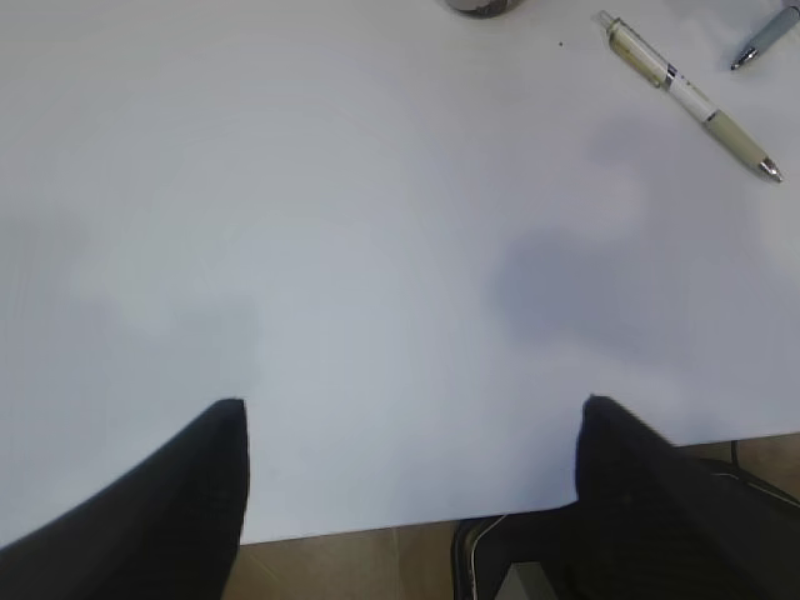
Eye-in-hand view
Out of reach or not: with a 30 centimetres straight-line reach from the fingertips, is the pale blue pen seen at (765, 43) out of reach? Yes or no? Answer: Yes
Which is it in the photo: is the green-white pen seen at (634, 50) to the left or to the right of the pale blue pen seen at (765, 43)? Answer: Left
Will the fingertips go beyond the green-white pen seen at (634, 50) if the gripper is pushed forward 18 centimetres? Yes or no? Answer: No
